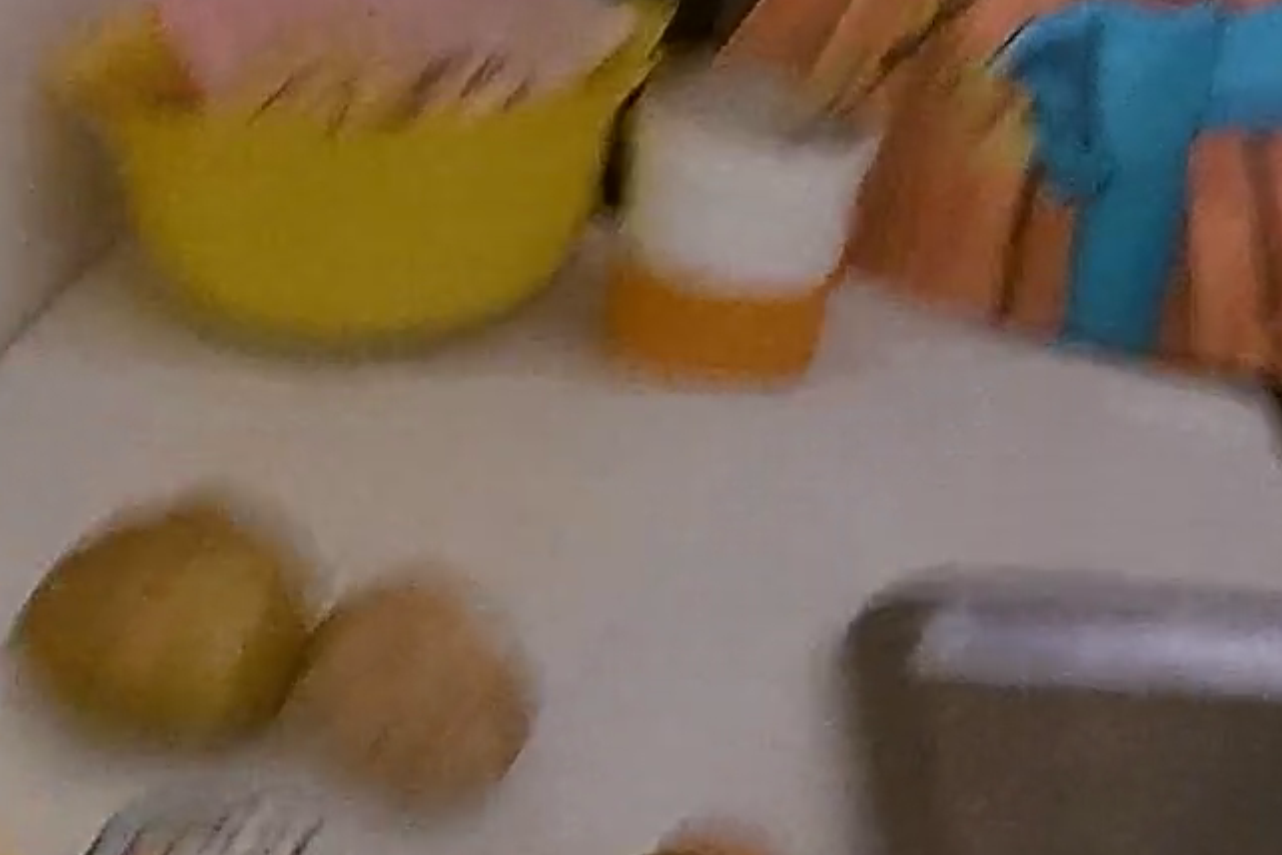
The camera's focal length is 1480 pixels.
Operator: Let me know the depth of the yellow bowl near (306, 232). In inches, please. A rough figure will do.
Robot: 18in.
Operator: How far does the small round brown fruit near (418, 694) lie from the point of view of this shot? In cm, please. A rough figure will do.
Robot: The small round brown fruit near (418, 694) sits about 30cm away.
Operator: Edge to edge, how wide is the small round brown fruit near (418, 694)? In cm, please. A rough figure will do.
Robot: Probably around 5cm.
